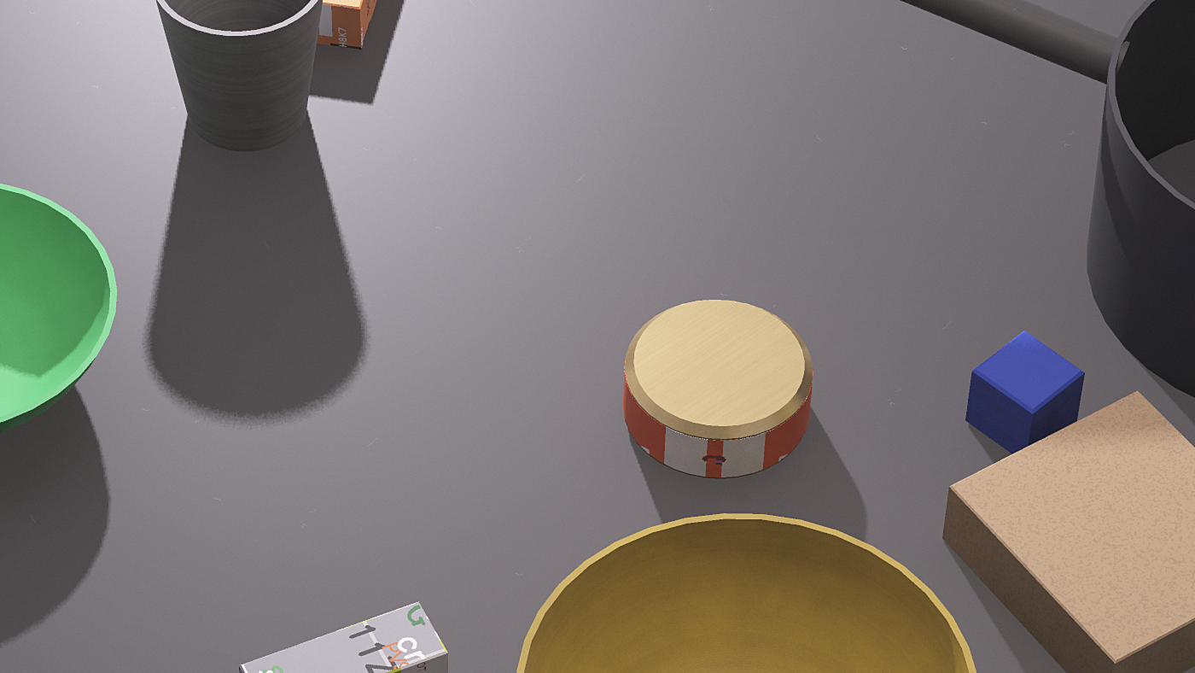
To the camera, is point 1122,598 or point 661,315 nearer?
point 1122,598

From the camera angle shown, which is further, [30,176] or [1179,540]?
[30,176]

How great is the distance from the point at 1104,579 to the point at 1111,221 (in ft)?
0.64

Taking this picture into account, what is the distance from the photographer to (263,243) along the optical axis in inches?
73.66

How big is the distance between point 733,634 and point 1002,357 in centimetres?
19.4

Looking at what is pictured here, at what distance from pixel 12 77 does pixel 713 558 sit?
0.48 metres

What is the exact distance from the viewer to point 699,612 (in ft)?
5.54

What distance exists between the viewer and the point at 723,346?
178.4 cm

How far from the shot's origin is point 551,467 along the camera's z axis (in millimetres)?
1779

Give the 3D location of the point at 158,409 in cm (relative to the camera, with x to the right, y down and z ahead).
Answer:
(-20.0, 3.3, 179.8)

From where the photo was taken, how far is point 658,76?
6.413ft

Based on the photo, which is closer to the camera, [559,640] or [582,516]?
[559,640]

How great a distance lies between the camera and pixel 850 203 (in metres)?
1.90

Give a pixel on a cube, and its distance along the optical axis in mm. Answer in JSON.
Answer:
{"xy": [1023, 394], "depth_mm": 1767}

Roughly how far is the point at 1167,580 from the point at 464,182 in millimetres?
412

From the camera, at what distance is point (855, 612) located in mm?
1677

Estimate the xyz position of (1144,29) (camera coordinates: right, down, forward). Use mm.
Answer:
(254, -143, 1835)

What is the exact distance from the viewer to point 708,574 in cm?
168.5
